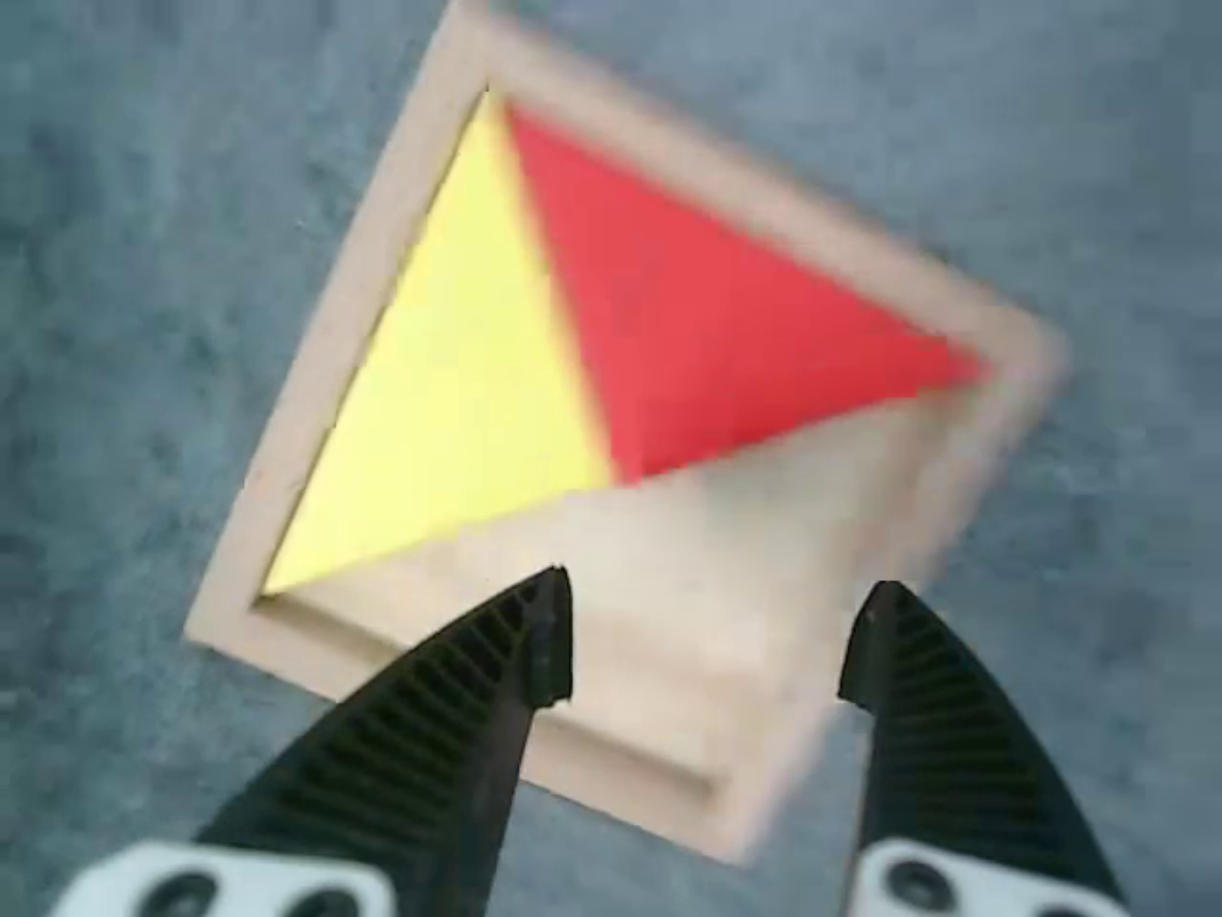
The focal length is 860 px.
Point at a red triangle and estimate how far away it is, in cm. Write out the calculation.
Position in the image: (718, 344)
Edge pixels: (619, 471), (747, 236)
Size in pixels = sqrt((747 - 619)^2 + (471 - 236)^2) = 268 px
Real size: about 4.9 cm
Distance from the camera = focal length * real size / size in pixels = 860 * 4.9 / 268 = 15.7 cm
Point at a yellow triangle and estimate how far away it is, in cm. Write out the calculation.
Position in the image: (464, 425)
Edge pixels: (372, 342), (602, 445)
Size in pixels = sqrt((602 - 372)^2 + (445 - 342)^2) = 252 px
Real size: about 4.7 cm
Distance from the camera = focal length * real size / size in pixels = 860 * 4.7 / 252 = 16.0 cm
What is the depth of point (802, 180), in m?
0.157
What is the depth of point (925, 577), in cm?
17.7
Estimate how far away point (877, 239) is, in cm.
15.8
